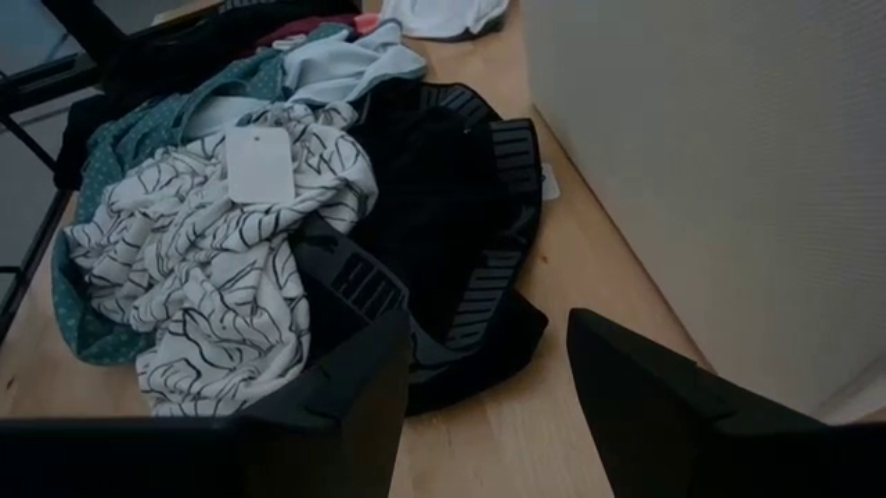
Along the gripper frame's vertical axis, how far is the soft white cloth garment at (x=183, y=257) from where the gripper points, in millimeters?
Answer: 37 mm down.
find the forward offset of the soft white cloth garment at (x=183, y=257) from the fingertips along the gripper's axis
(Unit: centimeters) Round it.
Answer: 14 cm.
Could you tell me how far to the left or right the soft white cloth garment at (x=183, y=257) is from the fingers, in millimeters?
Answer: 163 mm left.
